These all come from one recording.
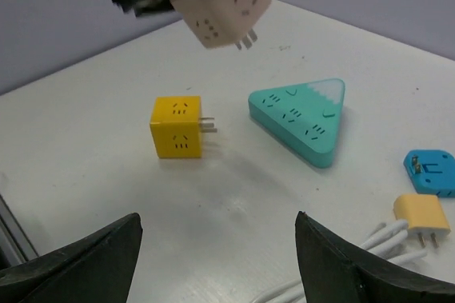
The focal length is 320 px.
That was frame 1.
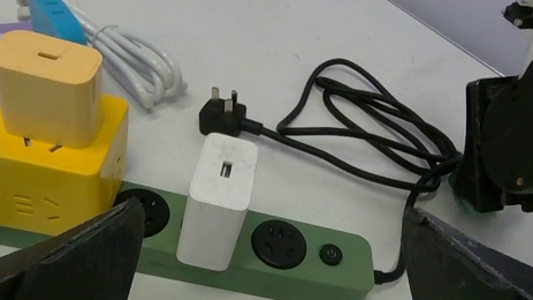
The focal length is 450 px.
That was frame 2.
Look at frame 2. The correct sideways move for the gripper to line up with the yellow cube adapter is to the left.
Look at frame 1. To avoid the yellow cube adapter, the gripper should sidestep left.
